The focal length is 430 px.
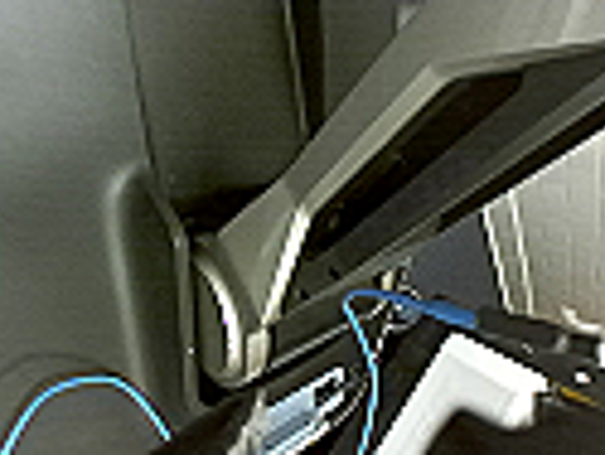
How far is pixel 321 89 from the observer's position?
45.8cm

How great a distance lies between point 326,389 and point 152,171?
332 mm

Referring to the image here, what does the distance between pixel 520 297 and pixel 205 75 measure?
1800 mm

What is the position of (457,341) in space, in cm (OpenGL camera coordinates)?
(37.1, -27.2, -102.1)

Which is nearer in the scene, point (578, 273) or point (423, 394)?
point (423, 394)

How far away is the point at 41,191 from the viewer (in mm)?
294

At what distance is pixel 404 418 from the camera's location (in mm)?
951

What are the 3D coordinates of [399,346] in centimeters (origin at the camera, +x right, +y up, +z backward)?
(24.3, -29.7, -107.4)

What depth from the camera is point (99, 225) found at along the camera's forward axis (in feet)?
1.054

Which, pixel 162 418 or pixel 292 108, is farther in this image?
pixel 292 108

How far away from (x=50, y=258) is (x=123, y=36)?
164 mm

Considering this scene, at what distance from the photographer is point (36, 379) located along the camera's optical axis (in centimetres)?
30.6

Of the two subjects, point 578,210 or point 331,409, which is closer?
point 331,409

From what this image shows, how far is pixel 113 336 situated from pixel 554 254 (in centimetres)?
148.9

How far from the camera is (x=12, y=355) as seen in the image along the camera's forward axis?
11.57 inches

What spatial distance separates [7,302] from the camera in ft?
0.946

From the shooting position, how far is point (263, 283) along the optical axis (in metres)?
0.298

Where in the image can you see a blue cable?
(370,365)
